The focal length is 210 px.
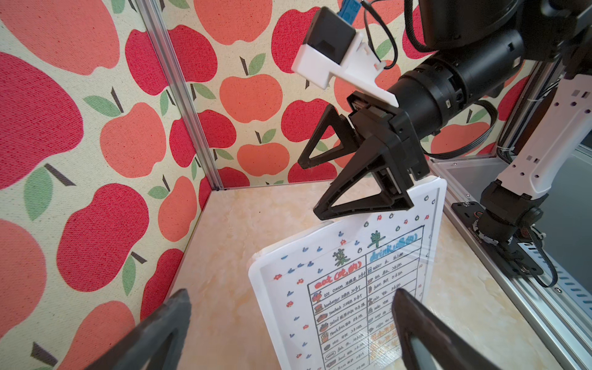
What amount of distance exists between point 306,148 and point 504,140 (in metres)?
0.83

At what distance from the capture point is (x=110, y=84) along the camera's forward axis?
1.321ft

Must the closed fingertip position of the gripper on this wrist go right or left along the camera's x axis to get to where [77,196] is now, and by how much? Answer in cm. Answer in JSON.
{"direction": "left", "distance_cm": 33.3}

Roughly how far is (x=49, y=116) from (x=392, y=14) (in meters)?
0.69

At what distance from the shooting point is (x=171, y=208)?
1.748 ft

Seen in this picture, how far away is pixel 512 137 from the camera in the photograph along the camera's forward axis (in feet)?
2.22

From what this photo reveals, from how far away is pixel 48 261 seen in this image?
0.914ft

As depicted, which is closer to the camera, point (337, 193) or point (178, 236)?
point (337, 193)

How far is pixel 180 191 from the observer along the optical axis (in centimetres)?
57.6

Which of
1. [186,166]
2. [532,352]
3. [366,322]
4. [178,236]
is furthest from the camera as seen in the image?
[186,166]

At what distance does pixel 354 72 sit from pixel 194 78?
0.57 meters

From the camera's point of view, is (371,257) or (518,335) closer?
(371,257)

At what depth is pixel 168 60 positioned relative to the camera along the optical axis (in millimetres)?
545

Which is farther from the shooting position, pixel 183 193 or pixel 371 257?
pixel 183 193

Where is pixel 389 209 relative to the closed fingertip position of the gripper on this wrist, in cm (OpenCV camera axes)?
(8.2, -2.8, 7.9)

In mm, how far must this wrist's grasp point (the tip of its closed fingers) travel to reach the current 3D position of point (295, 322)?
149

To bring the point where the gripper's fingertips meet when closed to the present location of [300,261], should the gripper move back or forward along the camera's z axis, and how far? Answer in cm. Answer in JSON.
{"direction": "forward", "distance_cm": 9.5}

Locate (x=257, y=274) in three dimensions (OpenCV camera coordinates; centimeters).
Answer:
(-3.0, 7.5, 17.7)

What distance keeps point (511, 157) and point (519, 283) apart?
48.3 cm

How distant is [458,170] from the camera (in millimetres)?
698

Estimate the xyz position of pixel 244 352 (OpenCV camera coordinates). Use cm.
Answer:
(-8.7, 29.1, 37.4)

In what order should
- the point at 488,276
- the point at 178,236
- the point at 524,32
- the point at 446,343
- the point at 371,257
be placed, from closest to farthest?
the point at 446,343 < the point at 524,32 < the point at 371,257 < the point at 488,276 < the point at 178,236

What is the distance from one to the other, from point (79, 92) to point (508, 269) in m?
0.87

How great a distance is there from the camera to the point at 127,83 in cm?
44.0

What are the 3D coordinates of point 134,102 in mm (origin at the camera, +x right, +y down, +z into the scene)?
(-347, -163, 456)

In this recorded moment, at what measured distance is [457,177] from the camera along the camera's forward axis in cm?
67.4

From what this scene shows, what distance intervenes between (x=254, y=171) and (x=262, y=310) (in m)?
0.60
